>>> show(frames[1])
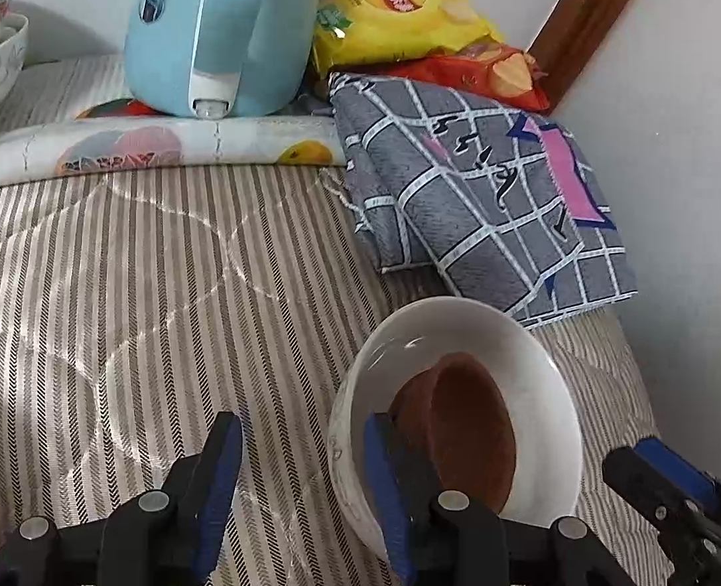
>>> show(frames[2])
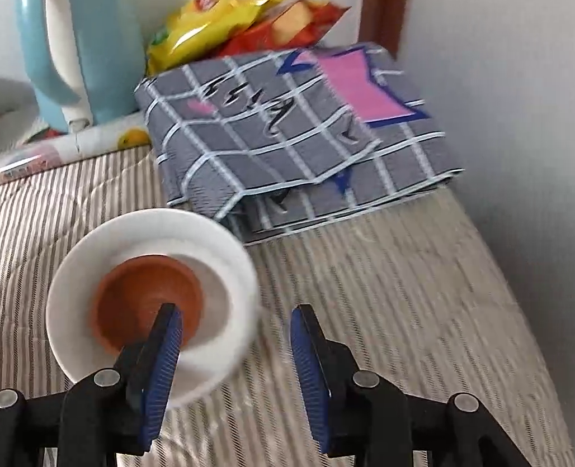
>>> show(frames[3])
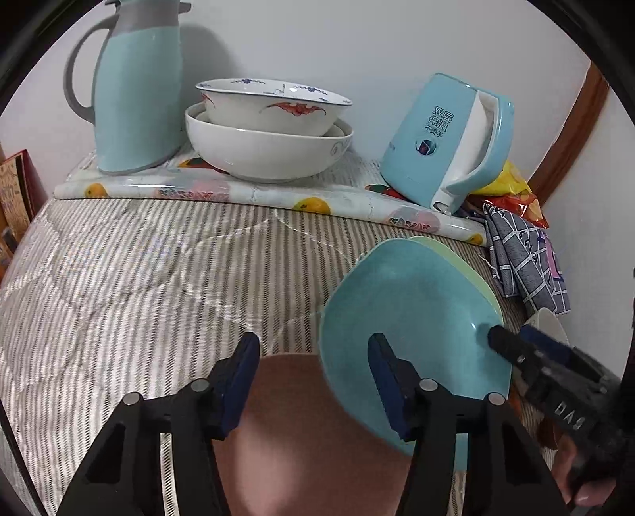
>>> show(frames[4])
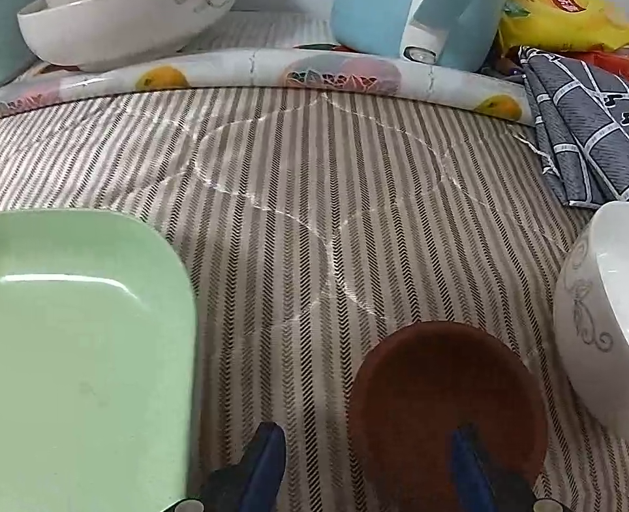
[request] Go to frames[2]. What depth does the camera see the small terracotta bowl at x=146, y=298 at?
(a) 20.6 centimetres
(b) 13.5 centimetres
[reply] (a) 20.6 centimetres
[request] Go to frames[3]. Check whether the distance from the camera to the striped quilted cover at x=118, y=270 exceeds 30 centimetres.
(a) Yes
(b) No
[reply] (b) No
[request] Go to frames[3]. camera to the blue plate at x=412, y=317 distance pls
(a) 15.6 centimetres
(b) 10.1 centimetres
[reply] (a) 15.6 centimetres
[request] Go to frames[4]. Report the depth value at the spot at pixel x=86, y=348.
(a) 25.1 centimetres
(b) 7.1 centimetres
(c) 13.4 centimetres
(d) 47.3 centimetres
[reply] (c) 13.4 centimetres
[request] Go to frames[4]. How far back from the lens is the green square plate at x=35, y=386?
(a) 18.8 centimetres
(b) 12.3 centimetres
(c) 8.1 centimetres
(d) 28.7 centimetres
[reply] (b) 12.3 centimetres
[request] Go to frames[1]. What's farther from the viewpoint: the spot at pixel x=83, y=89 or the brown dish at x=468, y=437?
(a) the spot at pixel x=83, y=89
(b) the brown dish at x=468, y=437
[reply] (a) the spot at pixel x=83, y=89
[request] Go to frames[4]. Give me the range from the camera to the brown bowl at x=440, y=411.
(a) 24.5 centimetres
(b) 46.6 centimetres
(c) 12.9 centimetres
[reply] (c) 12.9 centimetres
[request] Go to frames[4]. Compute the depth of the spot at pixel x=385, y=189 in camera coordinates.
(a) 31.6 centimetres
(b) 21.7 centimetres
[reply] (b) 21.7 centimetres
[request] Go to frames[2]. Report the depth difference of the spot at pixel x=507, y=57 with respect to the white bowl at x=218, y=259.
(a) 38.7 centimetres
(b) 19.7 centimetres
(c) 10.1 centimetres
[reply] (c) 10.1 centimetres
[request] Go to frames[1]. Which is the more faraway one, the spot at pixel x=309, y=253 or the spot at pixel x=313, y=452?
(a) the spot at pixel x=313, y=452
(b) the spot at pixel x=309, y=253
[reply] (b) the spot at pixel x=309, y=253
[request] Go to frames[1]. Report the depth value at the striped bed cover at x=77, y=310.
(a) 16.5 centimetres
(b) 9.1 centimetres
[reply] (a) 16.5 centimetres
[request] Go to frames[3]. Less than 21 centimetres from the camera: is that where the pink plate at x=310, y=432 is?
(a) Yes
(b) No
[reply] (a) Yes
